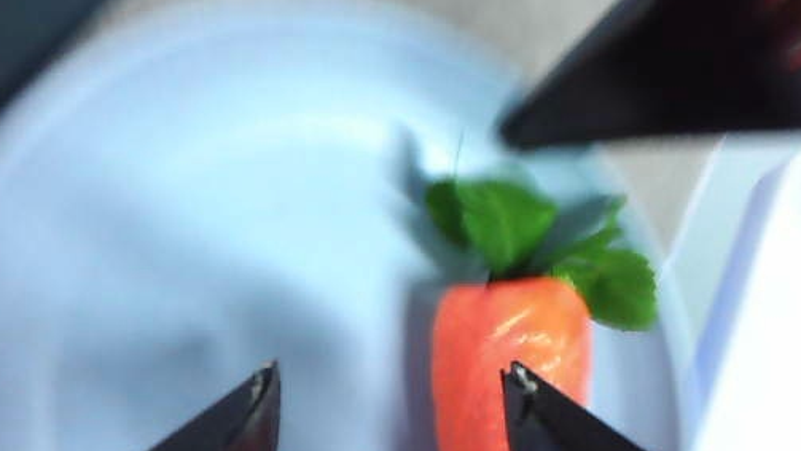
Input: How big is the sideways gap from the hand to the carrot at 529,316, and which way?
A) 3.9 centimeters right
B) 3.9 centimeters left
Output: A)
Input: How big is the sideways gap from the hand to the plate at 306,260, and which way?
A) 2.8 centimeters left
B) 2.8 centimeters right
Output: A)
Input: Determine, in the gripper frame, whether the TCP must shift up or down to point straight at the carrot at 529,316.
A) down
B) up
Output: A)
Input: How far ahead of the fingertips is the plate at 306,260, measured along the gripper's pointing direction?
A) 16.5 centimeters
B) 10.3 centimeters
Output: B)
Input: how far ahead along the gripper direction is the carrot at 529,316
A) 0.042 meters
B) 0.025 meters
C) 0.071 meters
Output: C)
